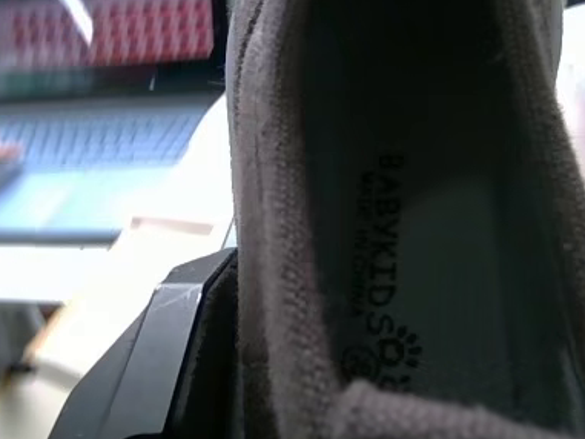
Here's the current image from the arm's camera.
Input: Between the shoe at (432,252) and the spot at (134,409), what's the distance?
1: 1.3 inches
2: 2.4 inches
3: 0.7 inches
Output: 2
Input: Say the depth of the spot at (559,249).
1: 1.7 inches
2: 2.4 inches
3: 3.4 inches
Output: 2
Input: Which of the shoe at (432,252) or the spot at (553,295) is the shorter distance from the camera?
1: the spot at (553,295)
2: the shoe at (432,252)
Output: 1
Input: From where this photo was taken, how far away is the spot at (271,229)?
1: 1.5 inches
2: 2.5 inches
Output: 2
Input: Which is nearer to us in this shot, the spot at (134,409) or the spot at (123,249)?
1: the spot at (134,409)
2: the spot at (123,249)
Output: 1
